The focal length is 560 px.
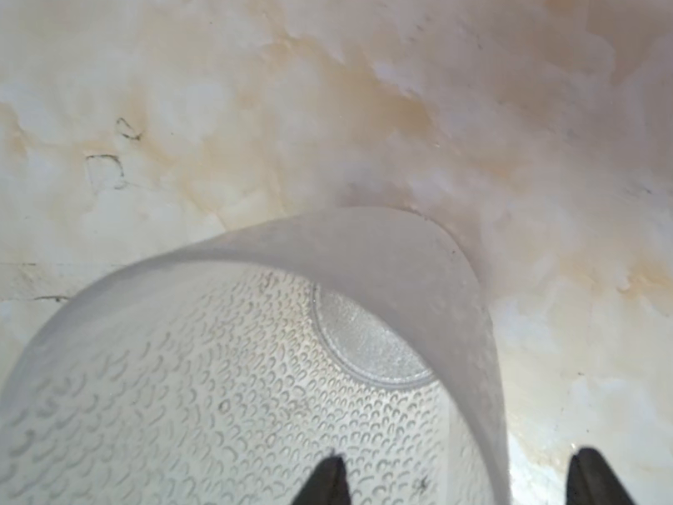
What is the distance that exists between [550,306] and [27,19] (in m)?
0.18

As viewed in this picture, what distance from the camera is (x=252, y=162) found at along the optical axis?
18.2 centimetres

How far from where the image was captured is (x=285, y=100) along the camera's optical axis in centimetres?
17.4

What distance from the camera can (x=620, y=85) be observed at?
14.2 centimetres

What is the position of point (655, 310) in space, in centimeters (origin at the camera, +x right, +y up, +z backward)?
(9.3, -1.6, -15.3)

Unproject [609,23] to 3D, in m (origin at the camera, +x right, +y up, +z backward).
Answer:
(0.076, 0.060, -0.139)

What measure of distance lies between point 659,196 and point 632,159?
0.01 m

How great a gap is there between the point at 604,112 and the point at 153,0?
0.462 ft

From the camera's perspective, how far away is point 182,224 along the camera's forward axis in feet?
0.64

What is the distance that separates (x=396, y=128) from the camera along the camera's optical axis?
0.542ft

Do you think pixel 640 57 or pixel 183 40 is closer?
pixel 640 57

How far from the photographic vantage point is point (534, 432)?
0.17 meters

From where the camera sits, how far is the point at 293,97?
17.3cm

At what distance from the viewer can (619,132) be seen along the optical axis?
14.5 centimetres

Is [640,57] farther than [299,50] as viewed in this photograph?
No

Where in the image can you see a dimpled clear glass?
[201,425]

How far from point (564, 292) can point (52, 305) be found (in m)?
0.17

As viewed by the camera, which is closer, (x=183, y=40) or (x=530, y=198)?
(x=530, y=198)
